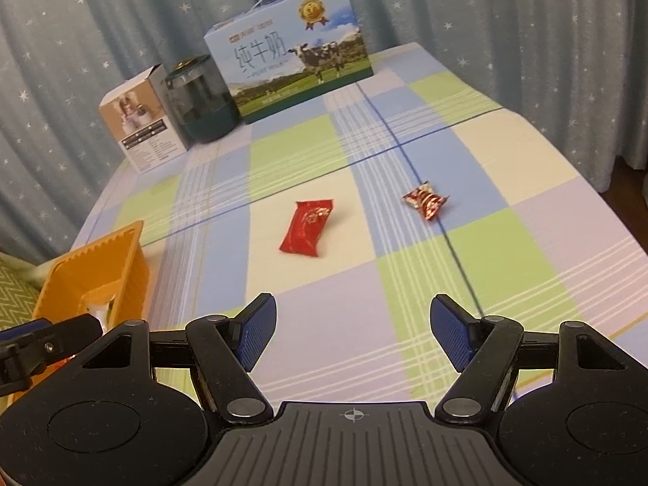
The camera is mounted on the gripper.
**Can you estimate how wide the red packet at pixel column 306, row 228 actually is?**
Around 3.7 centimeters, I'd say.

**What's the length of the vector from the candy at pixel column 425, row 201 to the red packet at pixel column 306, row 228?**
12.9 centimeters or so.

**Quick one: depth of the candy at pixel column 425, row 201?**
Maybe 38.5 centimeters.

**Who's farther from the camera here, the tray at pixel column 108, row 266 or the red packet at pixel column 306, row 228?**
The tray, by depth.

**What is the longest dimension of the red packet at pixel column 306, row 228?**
around 6.3 centimeters

